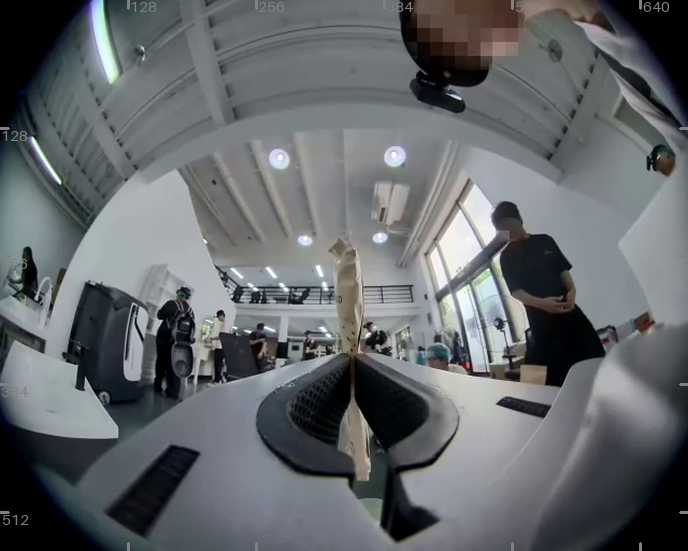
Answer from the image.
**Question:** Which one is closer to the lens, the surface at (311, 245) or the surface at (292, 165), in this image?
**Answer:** the surface at (292, 165)

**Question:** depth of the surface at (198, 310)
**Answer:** 2.66 m

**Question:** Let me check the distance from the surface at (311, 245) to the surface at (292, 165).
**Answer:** 3.08 m

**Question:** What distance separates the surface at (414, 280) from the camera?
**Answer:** 6.07 m

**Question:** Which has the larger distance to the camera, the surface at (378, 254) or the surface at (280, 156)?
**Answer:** the surface at (378, 254)

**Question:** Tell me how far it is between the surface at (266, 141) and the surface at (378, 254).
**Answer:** 5.51 m

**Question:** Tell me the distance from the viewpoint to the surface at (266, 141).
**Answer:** 3.47 m

